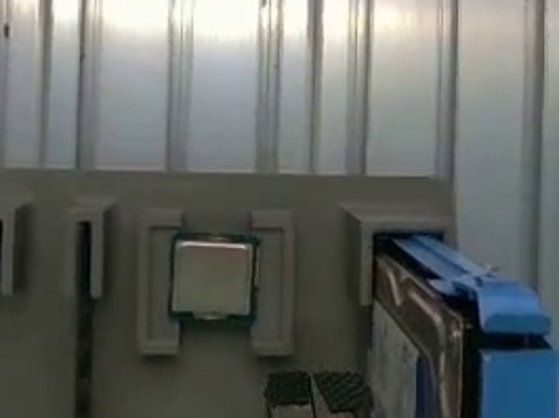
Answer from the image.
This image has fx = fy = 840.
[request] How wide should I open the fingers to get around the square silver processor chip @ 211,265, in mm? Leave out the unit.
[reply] 33
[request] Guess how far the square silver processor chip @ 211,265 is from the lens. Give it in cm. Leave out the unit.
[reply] 34.7
